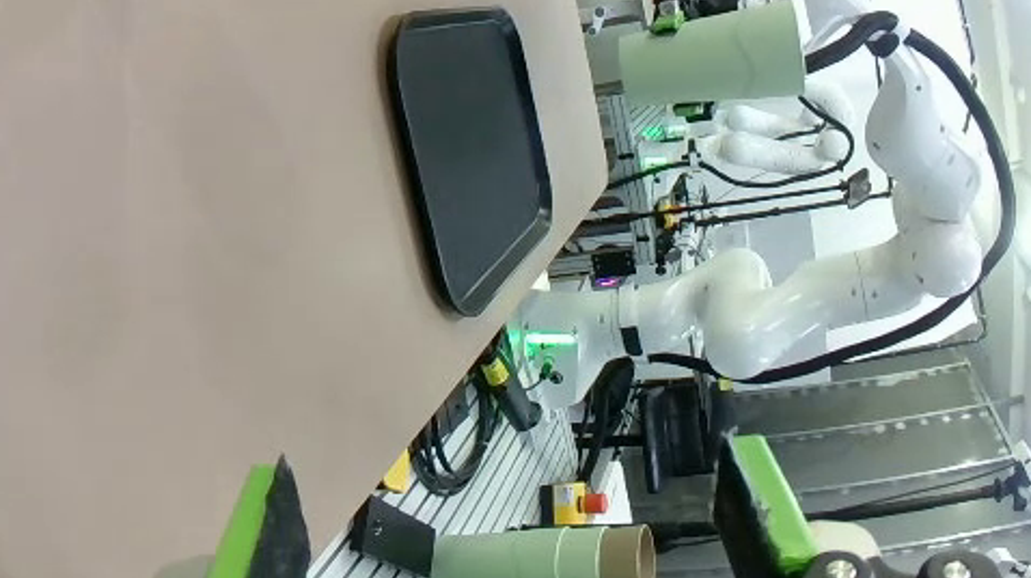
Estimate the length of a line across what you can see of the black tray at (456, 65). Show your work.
True size ≈ 26.2 cm
Edge pixels: (443, 11), (503, 281)
Size in the image = √((503 − 443)² + (281 − 11)²) = 277 px
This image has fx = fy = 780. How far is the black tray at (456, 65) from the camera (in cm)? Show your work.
Distance from the camera = focal length × true size / size in the image = 780 × 26.2 / 277 = 73.8 cm
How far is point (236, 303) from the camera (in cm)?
39.5
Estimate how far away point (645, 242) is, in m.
2.70
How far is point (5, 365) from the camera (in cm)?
25.1
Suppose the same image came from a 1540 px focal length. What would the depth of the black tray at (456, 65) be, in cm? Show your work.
Distance from the camera = focal length × true size / size in the image = 1540 × 26.2 / 277 = 145.7 cm
